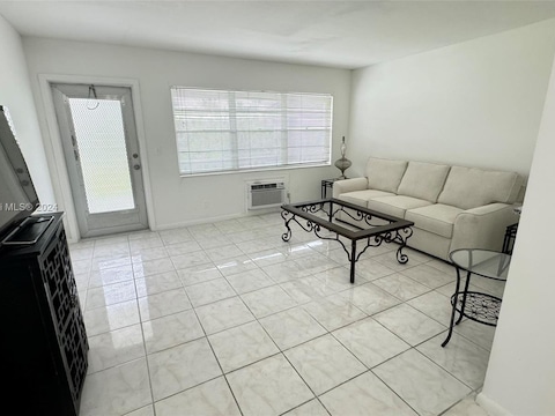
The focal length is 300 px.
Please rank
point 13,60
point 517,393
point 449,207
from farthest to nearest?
point 449,207 → point 13,60 → point 517,393

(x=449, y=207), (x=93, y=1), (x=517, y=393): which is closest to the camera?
(x=517, y=393)

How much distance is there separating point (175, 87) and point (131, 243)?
204 cm

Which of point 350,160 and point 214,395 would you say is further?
point 350,160

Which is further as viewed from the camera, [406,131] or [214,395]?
[406,131]

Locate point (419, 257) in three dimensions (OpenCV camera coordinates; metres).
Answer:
(1.52, 0.53, 3.17)

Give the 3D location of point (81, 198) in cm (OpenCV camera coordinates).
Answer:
(-243, -12, 369)

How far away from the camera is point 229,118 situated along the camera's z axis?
4232 millimetres

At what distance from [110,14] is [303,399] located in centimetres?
315

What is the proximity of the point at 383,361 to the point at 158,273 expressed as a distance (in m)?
2.13

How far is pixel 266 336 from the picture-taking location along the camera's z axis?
1.98 meters

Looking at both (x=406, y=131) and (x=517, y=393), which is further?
(x=406, y=131)

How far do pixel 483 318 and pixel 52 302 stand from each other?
2.52m

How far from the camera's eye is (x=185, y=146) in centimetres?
404

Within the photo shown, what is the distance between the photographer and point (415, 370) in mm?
1693

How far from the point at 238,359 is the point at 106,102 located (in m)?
3.34

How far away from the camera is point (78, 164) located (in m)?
3.59

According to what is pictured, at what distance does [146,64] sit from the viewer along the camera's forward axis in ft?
11.7

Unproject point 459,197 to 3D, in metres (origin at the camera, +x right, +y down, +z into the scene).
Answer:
(2.07, -0.13, 3.36)

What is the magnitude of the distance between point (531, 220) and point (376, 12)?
2.11m

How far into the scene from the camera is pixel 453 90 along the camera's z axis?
3568 mm

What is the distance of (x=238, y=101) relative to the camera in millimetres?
4231

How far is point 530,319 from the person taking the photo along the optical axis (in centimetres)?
126
